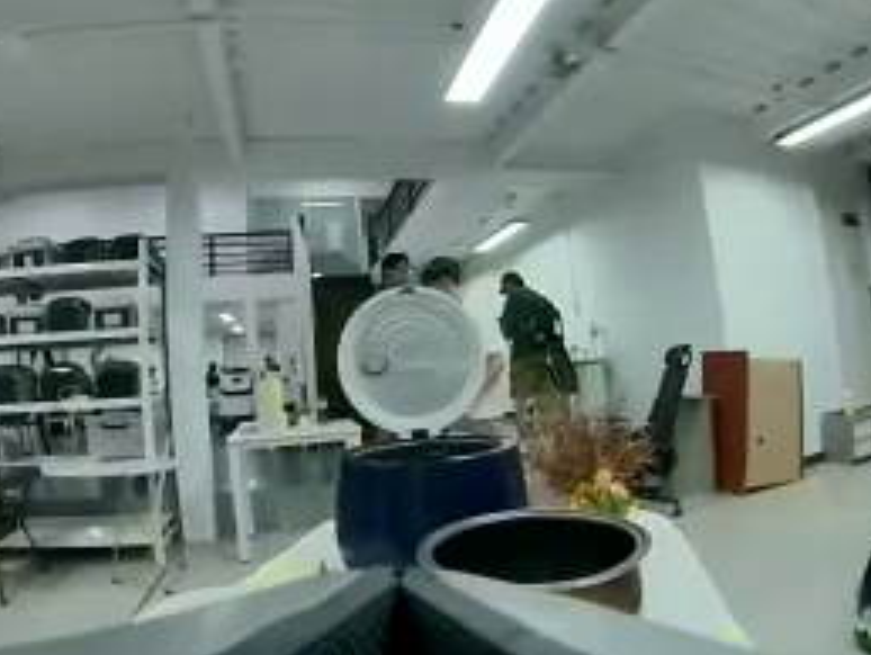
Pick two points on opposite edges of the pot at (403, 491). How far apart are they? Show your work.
Physical size ≈ 25.6 cm
Opposite edges: (337, 514), (524, 483)
Size in the image = √((524 − 337)² + (514 − 483)²) = 190 px
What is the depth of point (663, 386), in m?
3.13
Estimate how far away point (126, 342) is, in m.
2.94
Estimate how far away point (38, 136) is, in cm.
301.7
